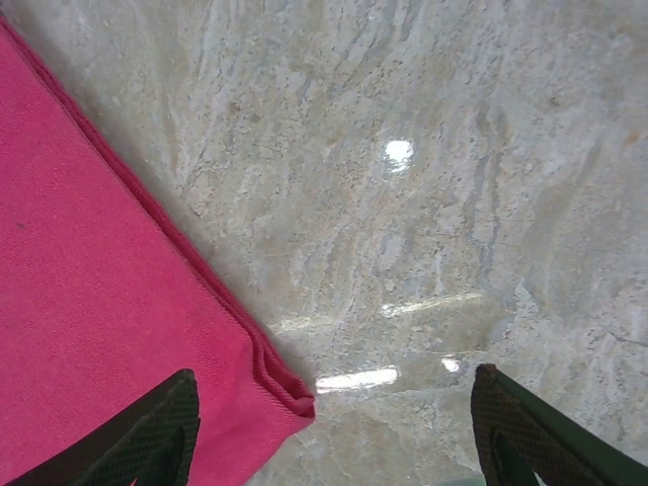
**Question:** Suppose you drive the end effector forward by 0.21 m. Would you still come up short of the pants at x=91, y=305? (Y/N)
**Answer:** N.

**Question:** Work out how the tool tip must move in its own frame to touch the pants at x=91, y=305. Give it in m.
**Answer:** 0.139 m left; 0.058 m down; 0.119 m forward.

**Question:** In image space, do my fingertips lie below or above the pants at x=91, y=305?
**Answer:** Below.

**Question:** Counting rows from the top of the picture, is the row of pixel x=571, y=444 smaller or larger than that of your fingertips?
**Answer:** Larger.

